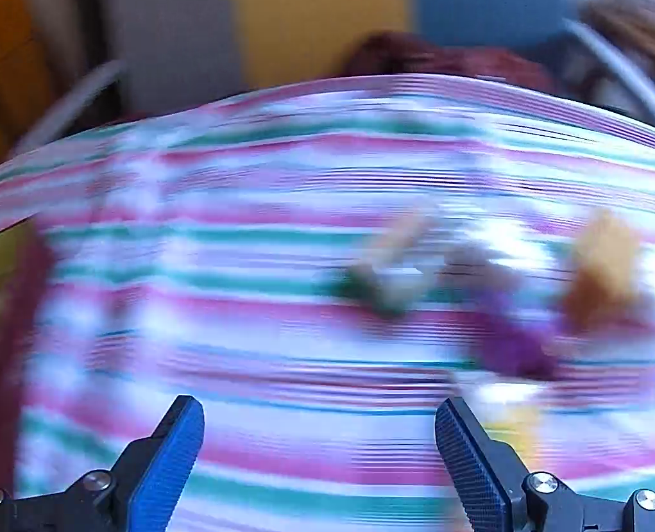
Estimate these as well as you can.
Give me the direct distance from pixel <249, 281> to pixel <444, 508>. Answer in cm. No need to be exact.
19 centimetres
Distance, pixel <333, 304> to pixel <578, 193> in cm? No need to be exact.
24 centimetres
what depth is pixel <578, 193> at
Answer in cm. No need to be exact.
29 centimetres
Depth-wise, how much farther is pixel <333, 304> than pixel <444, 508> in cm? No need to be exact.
9 centimetres
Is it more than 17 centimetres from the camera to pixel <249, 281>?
Yes
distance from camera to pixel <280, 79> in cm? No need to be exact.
85 centimetres
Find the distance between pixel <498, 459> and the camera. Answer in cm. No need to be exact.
8 centimetres
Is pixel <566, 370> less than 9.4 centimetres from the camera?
No
